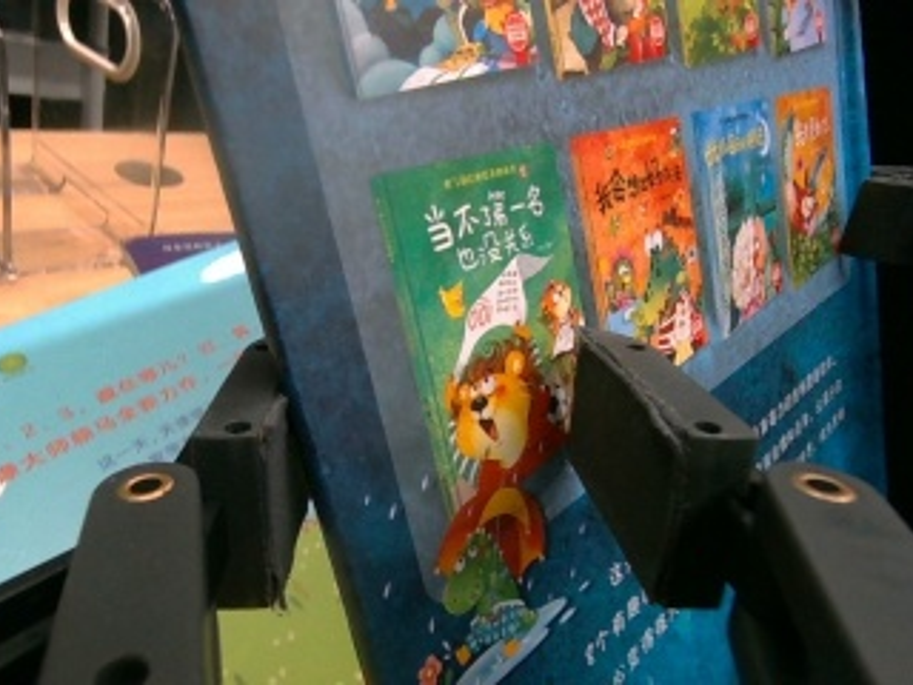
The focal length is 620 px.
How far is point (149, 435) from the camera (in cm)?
20.8
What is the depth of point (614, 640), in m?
0.114
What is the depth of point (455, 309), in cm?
8.7
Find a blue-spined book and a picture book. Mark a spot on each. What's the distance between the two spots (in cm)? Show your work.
Blue-spined book: at (788, 369), depth ≈ 17.2 cm
Picture book: at (731, 127), depth ≈ 14.6 cm
Difference across the image ≈ 6.6 cm
Depth difference = 17.2 − 14.6 = 2.6 cm
Distance = √(difference across the image² + depth difference²) = √(6.6² + 2.6²) = 7.1 cm
